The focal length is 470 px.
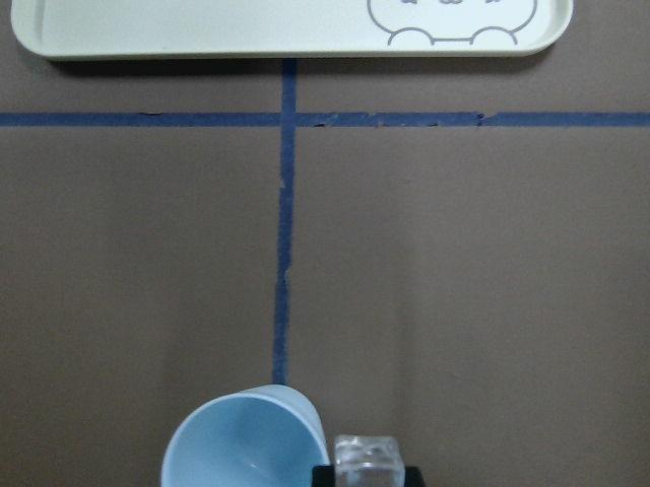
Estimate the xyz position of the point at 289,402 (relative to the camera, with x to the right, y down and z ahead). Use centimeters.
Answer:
(-1.8, 7.8, 22.9)

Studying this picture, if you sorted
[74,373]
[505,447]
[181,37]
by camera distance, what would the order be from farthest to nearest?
[181,37] > [74,373] > [505,447]

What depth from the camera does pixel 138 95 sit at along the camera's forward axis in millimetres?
324

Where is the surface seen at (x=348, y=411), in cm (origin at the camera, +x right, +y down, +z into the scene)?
(1.4, 10.5, 29.2)

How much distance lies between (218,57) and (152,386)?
0.732ft

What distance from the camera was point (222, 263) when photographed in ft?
1.01

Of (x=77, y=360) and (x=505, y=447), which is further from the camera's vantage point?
(x=77, y=360)

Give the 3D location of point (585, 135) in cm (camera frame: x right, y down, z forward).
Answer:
(16.7, -6.9, 30.3)

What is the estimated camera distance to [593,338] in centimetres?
28.9

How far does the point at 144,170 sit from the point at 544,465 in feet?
1.03

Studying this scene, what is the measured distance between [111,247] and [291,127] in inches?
5.70

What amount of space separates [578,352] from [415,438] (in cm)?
11.3

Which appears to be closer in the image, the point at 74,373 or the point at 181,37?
the point at 74,373

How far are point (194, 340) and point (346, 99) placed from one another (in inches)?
7.38

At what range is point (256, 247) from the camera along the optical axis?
1.009ft

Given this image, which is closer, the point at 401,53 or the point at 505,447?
the point at 505,447

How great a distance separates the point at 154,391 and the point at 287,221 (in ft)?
0.45

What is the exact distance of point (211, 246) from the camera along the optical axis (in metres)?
0.31

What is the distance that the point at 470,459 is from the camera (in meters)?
0.28

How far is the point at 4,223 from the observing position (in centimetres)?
31.9

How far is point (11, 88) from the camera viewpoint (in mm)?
331

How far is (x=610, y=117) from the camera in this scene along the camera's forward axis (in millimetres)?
303

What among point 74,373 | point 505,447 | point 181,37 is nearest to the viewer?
point 505,447
